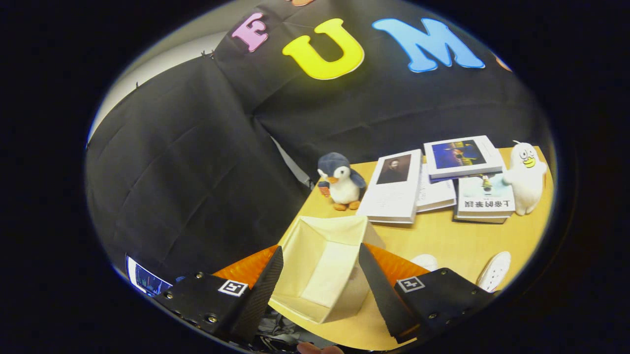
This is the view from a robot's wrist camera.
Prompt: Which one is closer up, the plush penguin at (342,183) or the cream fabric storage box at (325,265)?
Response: the cream fabric storage box

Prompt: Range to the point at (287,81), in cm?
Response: 59.7 cm

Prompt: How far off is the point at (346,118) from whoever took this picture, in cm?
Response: 64.0 cm

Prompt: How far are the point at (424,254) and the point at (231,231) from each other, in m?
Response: 0.900 m

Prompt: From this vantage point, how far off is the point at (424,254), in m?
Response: 0.288 m

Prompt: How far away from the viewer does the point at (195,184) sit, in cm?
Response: 64.1 cm

